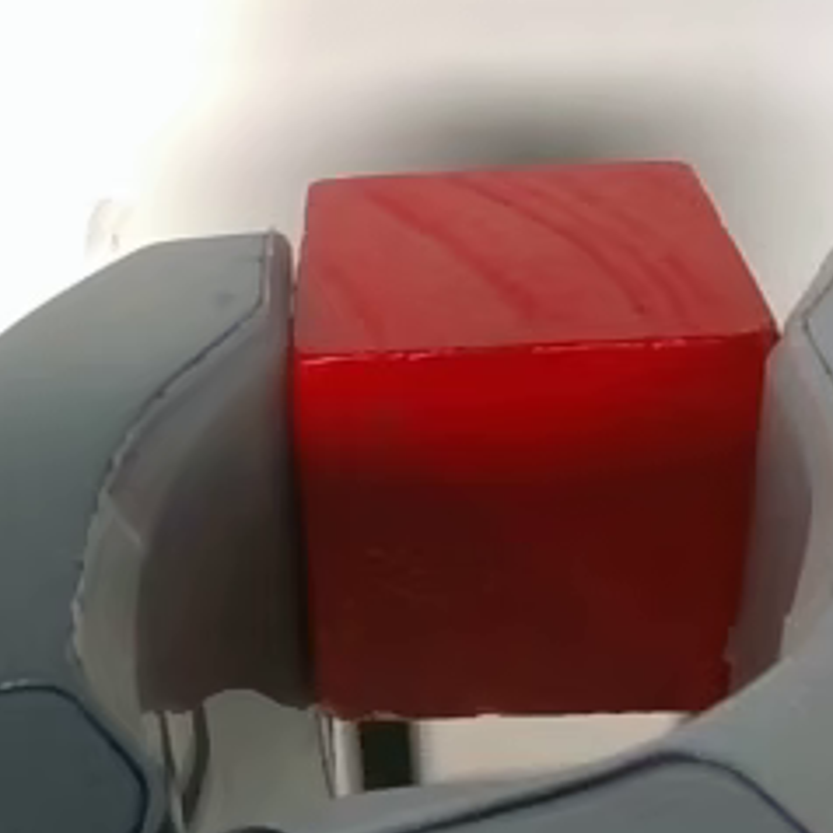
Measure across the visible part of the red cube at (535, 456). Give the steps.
Actual span ≈ 5.2 cm
Endpoints: (528, 170), (543, 713)
Span in the image = √((543 - 528)² + (713 - 170)²) = 543 px
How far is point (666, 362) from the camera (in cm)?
10.8
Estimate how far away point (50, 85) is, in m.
0.251
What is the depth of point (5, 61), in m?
0.249
